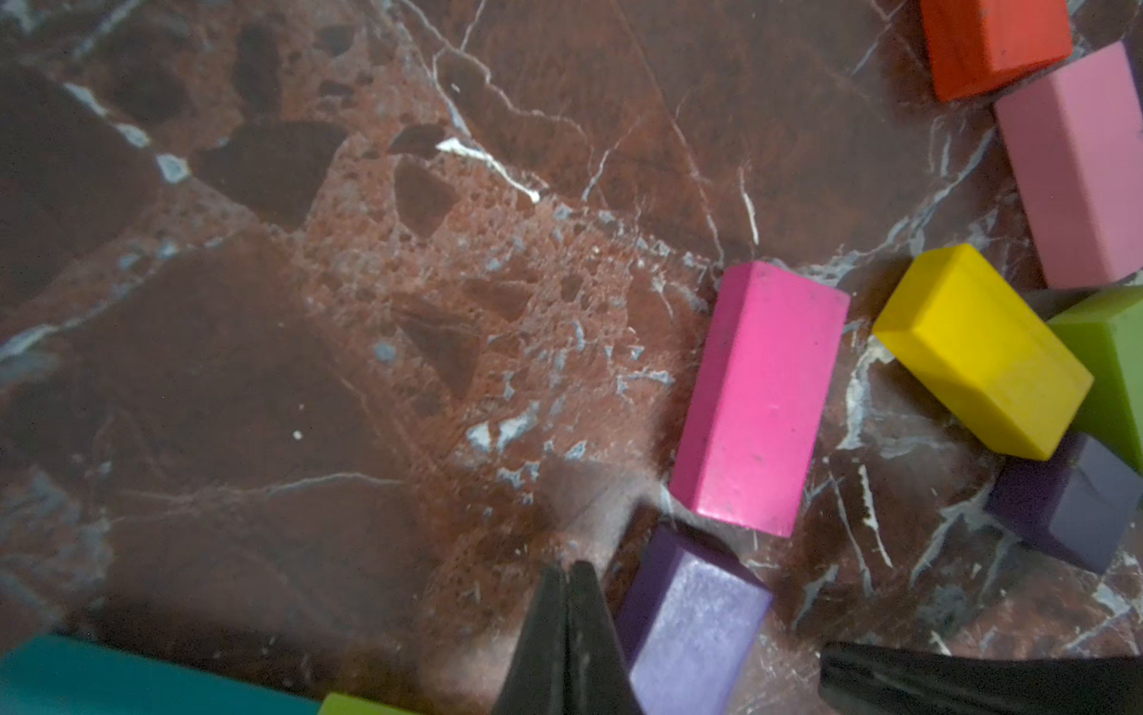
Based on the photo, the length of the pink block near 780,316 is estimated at 60mm.
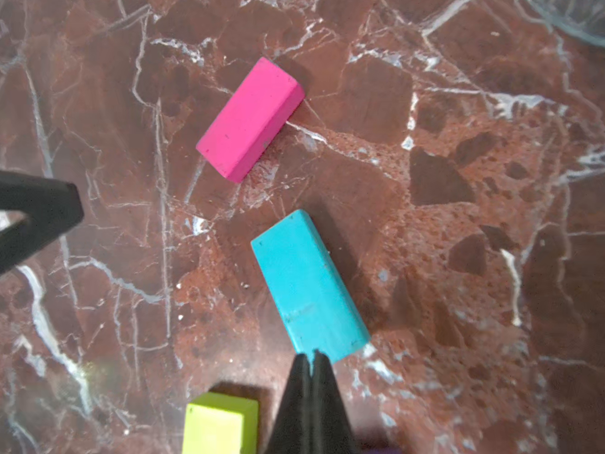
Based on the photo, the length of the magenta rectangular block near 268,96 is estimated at 59mm.
